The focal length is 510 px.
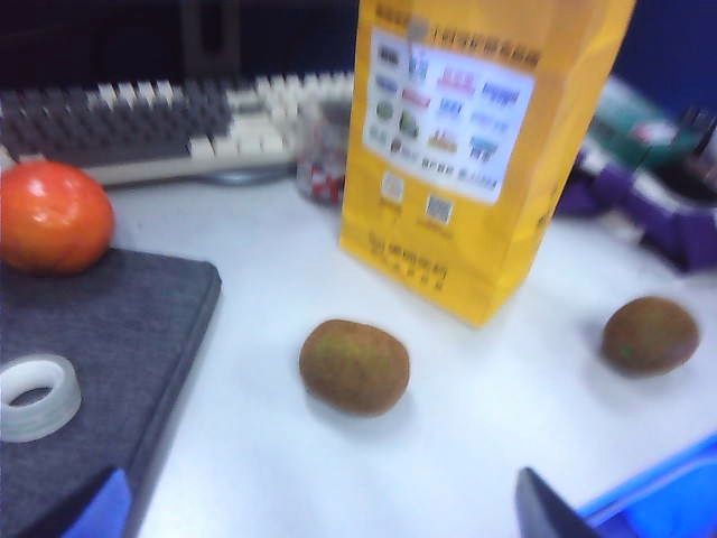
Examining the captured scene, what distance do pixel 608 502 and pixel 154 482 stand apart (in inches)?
10.29

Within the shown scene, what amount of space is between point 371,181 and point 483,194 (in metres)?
0.094

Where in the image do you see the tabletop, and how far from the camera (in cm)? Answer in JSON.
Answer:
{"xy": [471, 426], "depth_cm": 33.2}

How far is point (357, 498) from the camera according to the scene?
28.6 cm

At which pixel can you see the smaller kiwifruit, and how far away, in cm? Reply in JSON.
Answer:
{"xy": [355, 365], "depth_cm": 29.9}

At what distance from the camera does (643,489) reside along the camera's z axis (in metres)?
0.312

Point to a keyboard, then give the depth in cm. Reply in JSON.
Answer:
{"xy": [169, 124], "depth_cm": 51.6}

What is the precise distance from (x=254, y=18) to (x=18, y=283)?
15.56 inches

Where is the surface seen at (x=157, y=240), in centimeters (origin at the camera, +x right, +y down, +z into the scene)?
(-18.0, -2.6, 43.6)

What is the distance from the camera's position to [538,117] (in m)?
0.296

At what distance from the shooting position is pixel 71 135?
1.566 ft

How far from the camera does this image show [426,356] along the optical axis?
14.72 inches

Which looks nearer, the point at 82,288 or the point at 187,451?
the point at 187,451

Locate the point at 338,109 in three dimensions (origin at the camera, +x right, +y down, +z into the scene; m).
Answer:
(-0.034, -0.189, 0.598)

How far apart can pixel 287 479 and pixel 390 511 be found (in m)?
0.060

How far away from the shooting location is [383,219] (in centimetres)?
40.6

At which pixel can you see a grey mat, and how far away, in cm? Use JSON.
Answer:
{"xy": [113, 325], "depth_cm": 32.6}

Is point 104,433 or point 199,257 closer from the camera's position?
point 104,433

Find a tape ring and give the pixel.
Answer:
(36, 395)

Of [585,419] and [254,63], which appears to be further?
[254,63]

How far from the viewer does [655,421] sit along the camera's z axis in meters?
0.355

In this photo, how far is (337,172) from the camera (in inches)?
19.23
